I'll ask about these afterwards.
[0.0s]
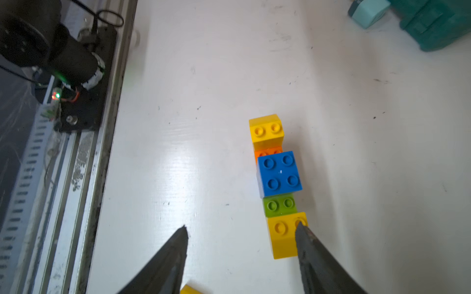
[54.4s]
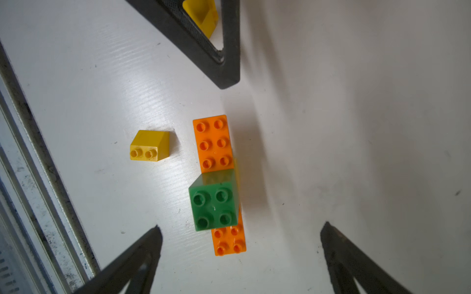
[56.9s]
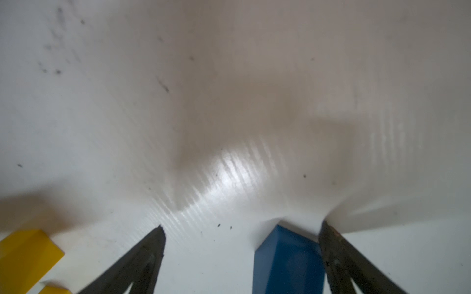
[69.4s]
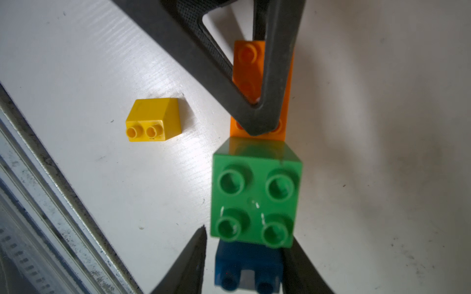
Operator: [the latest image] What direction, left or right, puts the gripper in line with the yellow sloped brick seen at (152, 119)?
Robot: Left!
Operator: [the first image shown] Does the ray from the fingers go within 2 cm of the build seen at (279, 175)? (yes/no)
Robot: no
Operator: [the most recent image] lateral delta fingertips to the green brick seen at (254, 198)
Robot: My estimate is 0.6 cm to the right.
